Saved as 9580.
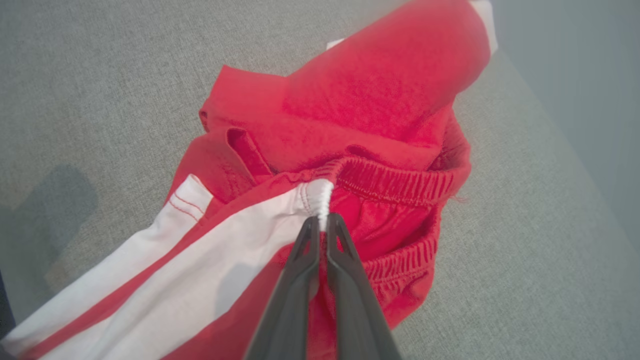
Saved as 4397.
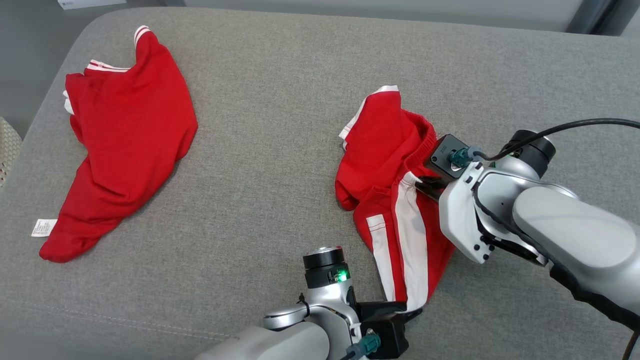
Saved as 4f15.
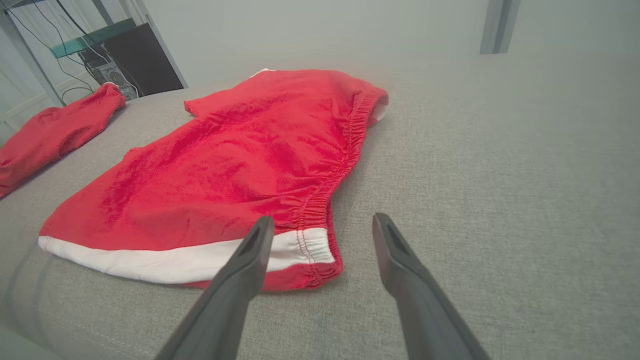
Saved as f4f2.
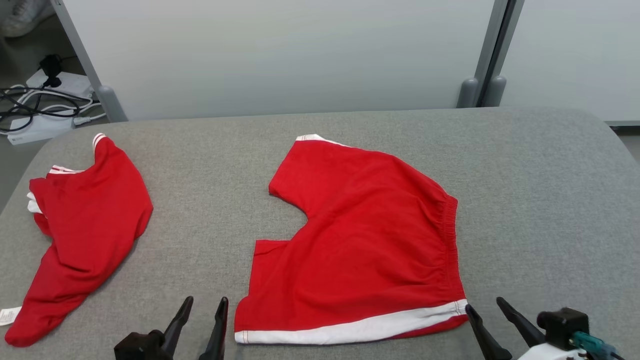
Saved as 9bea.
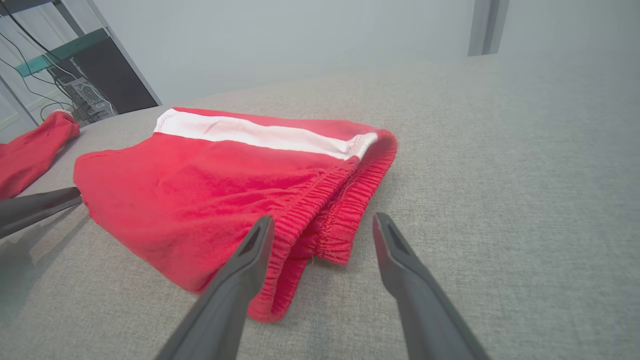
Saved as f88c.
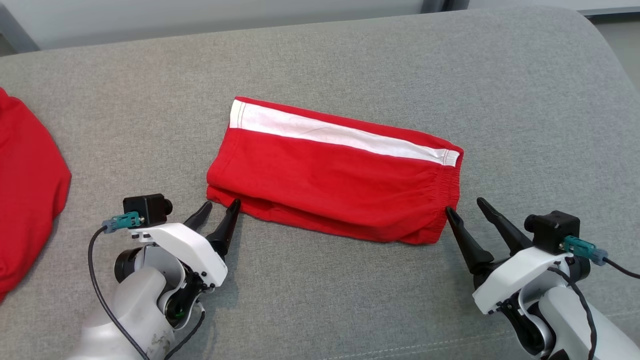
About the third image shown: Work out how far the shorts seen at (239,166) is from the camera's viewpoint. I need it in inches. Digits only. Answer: 8.8
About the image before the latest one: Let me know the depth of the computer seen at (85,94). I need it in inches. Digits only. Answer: 39.3
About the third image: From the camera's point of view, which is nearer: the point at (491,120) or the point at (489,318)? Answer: point at (489,318)
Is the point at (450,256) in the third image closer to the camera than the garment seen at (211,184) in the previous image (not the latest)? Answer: yes
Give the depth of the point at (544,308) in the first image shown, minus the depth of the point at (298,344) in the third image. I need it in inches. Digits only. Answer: 1.7
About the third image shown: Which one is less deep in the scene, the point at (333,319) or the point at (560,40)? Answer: point at (333,319)
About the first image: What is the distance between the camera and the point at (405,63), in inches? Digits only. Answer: 4.3
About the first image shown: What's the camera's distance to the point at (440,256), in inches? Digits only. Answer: 6.5
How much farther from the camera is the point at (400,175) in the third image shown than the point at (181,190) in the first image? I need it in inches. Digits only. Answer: 3.1
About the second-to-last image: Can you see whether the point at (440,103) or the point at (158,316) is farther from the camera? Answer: point at (440,103)
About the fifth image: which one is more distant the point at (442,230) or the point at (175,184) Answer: point at (175,184)
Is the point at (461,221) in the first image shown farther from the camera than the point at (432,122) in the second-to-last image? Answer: no
